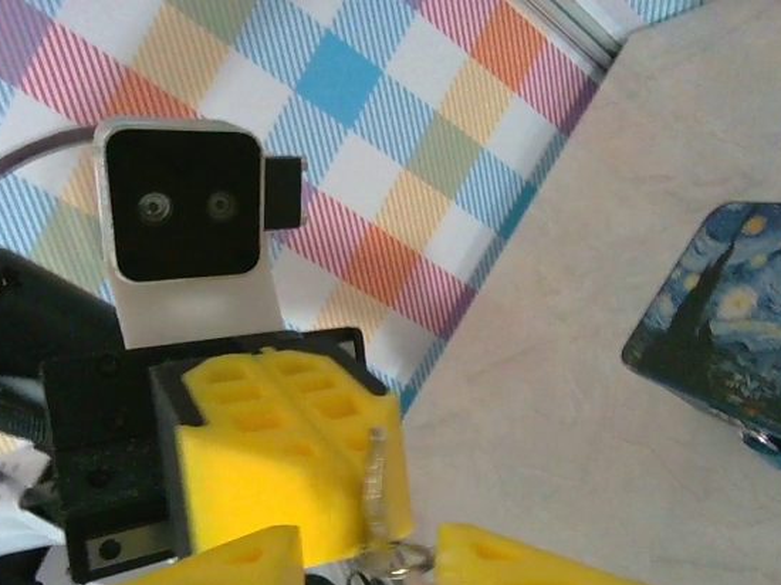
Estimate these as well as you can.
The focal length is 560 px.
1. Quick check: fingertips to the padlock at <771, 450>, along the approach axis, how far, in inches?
7.6 inches
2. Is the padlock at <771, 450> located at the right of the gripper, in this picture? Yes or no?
yes
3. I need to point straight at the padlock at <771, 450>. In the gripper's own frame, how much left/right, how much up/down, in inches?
9.3 inches right and 4.9 inches down
